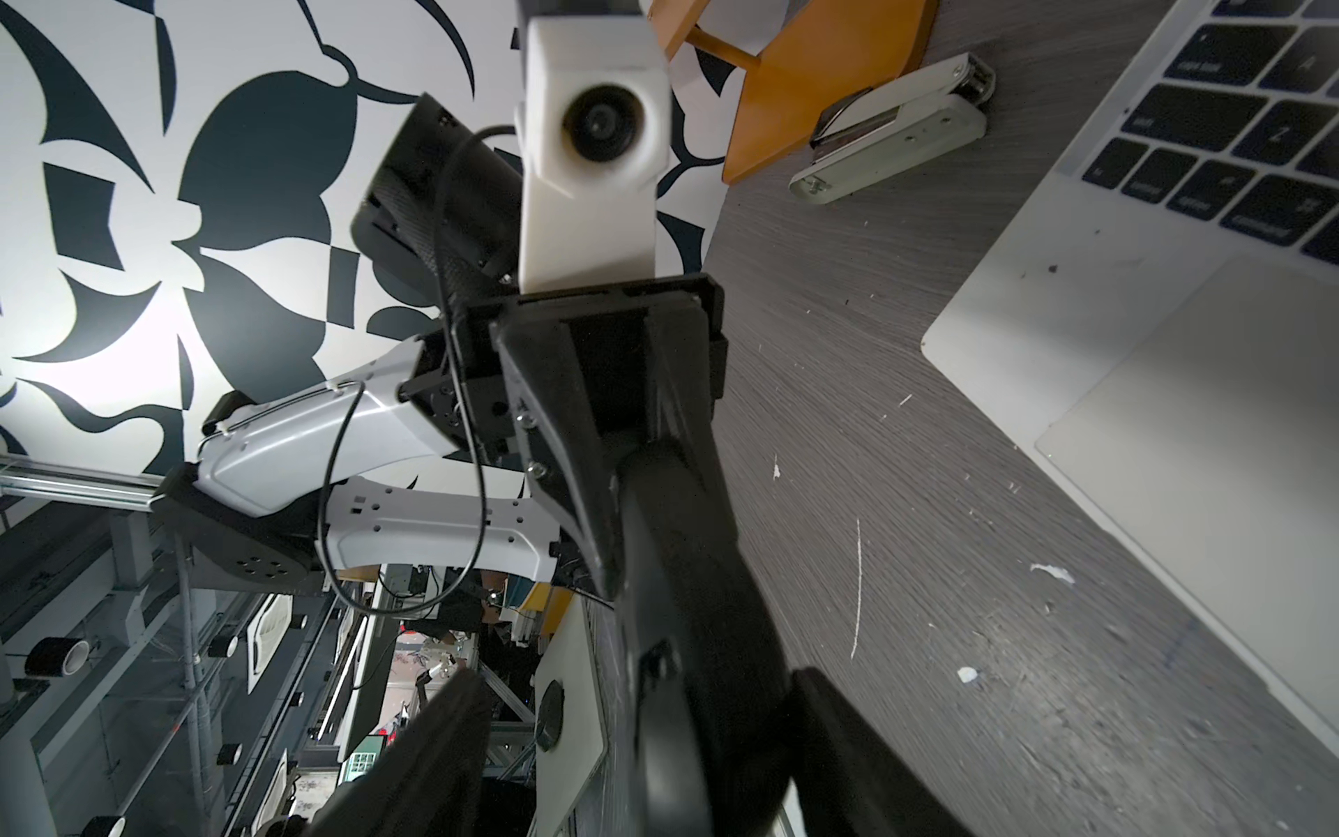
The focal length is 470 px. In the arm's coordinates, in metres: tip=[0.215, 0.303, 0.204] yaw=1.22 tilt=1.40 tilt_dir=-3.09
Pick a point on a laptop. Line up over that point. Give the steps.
Laptop: pixel (1137, 333)
Where the gripper would land: (1176, 749)
Gap right in the image ≈ 0.063 m (as if seen from straight overhead; perspective puts the point's pixel left of the landing spot)
Gap up in the image ≈ 0.122 m
Image right, in the arm's axes = (cos(yaw), sin(yaw)) = (cos(1.22), sin(1.22)) = (0.344, 0.939)
Image up, in the arm's axes = (-sin(yaw), cos(yaw)) = (-0.939, 0.344)
Move = gap right × image right + gap up × image up = 0.063 × (0.344, 0.939) + 0.122 × (-0.939, 0.344) = (-0.093, 0.101) m
Goal = tip + move = (0.215, 0.303) + (-0.093, 0.101) = (0.122, 0.404) m
Length of the move = √((-0.093)² + 0.101²) = 0.137 m
Lined up before moving (within 0.02 m)? 0.137 ≥ 0.02, so no
